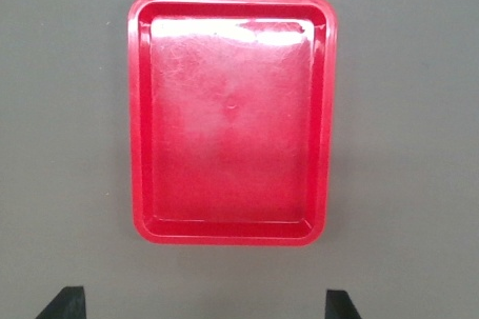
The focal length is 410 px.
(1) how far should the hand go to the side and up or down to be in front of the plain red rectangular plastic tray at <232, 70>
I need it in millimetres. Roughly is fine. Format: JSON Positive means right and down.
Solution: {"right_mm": 9, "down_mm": -122}
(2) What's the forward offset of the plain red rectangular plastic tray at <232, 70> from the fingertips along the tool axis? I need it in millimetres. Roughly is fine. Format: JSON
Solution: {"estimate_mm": 403}
